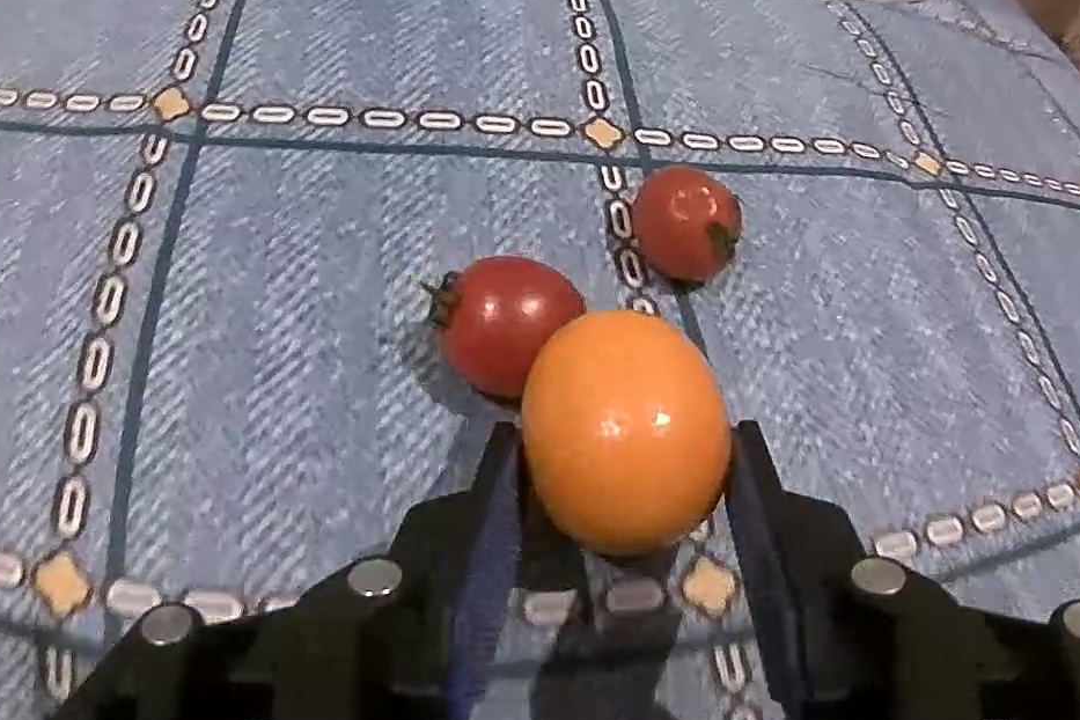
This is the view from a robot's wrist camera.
In a mirror-image copy of the picture, is the larger red tomato at (507, 324) farther right than the smaller red tomato at (683, 226)?

Yes.

If the frame were rotated by two half-turns, where would the smaller red tomato at (683, 226) sit relative to the larger red tomato at (507, 324), left or right?

Right.

